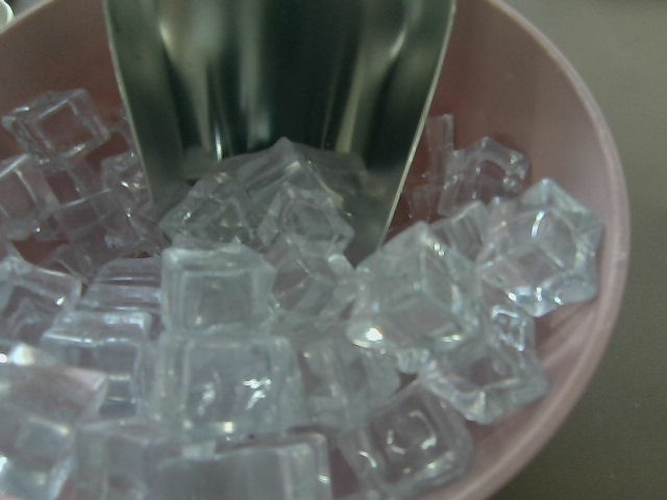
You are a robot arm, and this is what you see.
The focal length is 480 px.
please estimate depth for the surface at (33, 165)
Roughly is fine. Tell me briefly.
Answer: 176 millimetres or so.
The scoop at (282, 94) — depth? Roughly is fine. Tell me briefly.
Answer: Depth: 183 millimetres.
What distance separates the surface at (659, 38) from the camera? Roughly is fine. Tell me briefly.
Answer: Looks like 289 millimetres.
